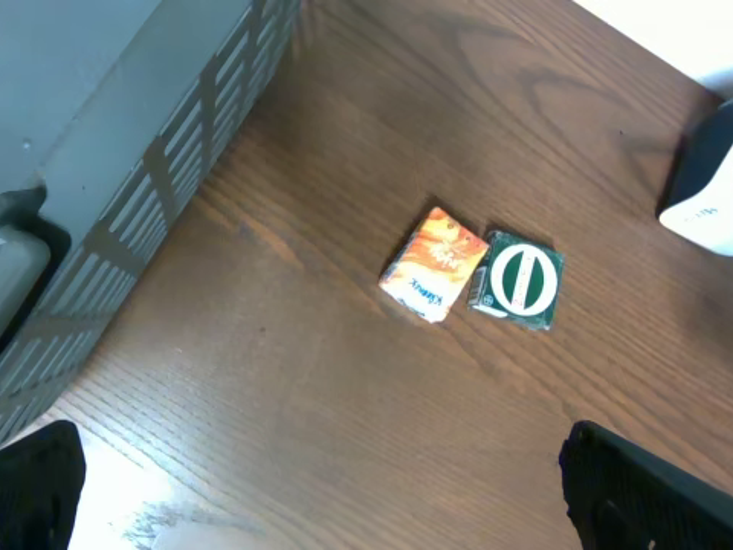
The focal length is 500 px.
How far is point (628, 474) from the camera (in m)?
0.073
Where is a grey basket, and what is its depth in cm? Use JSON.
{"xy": [173, 61], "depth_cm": 18.1}
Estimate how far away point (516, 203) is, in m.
0.424
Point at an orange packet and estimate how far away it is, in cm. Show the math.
Position in the image: (434, 265)
Endpoints: (407, 305), (463, 227)
Apparent span = √((463 − 407)² + (305 − 227)²) = 96 px
True span ≈ 7.4 cm
Depth = focal length × true span ÷ apparent span = 500 × 7.4 ÷ 96 = 38.5 cm
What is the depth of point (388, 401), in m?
0.384
